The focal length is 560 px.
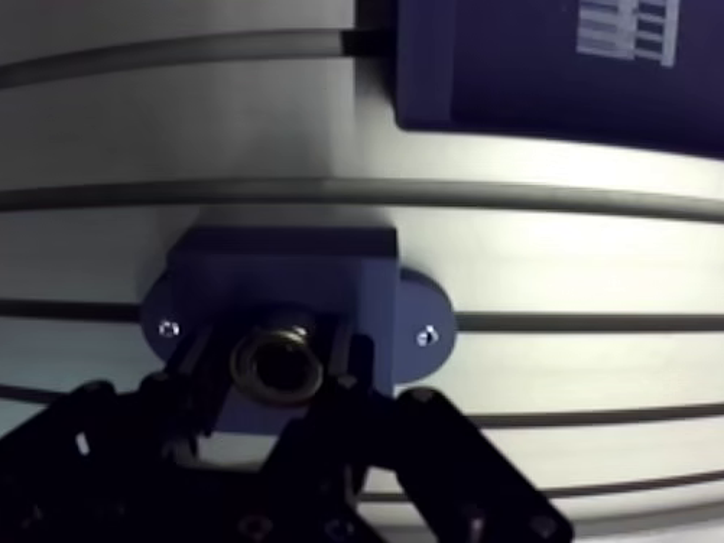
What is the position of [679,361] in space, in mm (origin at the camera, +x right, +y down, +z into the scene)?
(139, 39, 211)

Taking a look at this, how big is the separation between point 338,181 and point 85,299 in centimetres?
11.6

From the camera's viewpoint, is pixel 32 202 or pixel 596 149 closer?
pixel 596 149

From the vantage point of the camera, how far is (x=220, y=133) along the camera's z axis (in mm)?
178

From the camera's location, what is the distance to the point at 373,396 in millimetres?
133

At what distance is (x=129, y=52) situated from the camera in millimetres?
172

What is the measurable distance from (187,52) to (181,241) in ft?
0.214

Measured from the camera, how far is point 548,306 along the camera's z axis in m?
0.202

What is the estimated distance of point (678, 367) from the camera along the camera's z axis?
0.698 feet

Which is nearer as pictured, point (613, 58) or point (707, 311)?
point (613, 58)

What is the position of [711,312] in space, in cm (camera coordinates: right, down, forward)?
(14.7, 1.7, 20.0)

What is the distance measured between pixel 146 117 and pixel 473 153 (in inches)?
4.41

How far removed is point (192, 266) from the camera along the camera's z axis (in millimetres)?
173

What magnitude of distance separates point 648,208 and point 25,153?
239 mm

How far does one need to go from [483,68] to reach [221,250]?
0.100 m

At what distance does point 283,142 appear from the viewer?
17.9cm

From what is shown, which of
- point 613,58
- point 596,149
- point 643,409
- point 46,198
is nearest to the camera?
point 613,58

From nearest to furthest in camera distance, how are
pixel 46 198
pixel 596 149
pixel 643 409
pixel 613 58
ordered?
pixel 613 58 → pixel 596 149 → pixel 46 198 → pixel 643 409

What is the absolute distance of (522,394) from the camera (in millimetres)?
220

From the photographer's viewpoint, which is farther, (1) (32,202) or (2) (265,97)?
(1) (32,202)

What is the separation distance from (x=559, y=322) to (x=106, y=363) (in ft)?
0.630

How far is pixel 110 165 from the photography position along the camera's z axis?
0.183 metres

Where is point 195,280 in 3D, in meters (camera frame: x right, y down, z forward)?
(-0.054, 0.003, 0.175)
